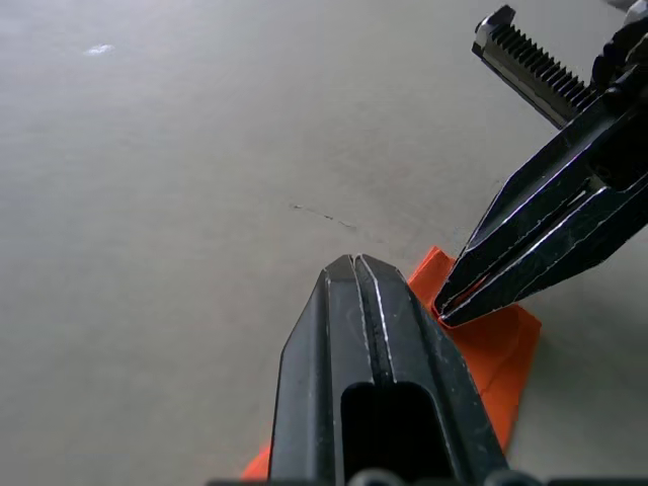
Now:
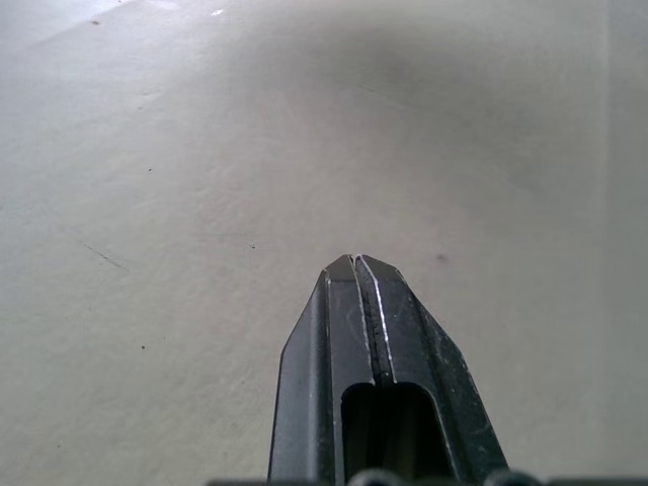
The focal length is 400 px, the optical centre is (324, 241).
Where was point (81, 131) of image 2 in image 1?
out of view
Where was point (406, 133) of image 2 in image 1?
hidden
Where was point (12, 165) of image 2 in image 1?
out of view
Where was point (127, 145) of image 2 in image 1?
out of view
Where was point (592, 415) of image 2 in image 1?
out of view
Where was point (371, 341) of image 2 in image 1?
on the gripper
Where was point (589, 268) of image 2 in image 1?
out of view
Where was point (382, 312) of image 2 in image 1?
on the gripper
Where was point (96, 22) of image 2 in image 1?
out of view
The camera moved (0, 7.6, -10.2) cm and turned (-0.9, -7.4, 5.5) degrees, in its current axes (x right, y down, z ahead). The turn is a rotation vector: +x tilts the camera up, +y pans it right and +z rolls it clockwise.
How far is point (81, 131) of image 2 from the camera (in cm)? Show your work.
In image 1: out of view, so can't triangulate
Estimated depth: about 18.2 cm
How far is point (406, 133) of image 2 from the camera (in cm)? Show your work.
In image 1: hidden, so can't triangulate
Estimated depth: about 20.6 cm
